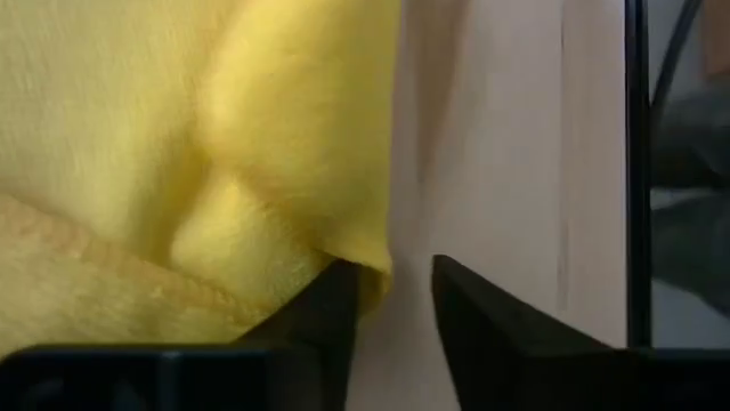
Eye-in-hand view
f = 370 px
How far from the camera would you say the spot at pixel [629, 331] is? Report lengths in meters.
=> Around 0.17 meters.
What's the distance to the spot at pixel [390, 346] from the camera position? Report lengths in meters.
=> Around 0.11 meters.
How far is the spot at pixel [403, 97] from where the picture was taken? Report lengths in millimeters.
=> Around 120 millimeters.
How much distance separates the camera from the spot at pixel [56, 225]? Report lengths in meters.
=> Around 0.07 meters.
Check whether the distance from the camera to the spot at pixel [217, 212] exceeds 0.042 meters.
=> Yes.
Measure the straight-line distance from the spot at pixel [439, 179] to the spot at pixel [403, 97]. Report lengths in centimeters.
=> Around 3 centimeters.
